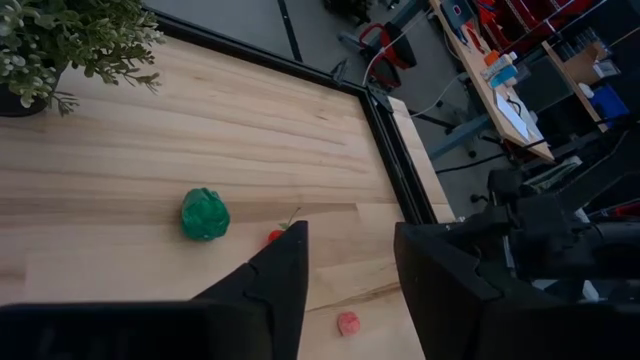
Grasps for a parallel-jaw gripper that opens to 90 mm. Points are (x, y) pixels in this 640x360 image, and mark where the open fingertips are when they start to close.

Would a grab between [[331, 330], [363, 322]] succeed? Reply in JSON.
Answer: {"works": true}

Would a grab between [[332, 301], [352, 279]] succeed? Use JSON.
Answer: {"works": false, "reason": "misses"}

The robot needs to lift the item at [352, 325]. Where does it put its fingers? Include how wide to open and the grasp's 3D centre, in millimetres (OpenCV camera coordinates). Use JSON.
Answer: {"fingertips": [[331, 326], [361, 317]], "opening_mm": 53, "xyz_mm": [32, 174, 403]}

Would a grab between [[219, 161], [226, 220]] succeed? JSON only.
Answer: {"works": false, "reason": "finger_hits_object"}

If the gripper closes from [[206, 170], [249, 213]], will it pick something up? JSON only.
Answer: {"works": false, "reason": "misses"}

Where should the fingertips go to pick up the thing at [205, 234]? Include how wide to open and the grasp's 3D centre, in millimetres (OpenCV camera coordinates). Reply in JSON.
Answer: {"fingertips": [[172, 194], [228, 243]], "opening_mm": 77, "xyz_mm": [-127, 38, 339]}

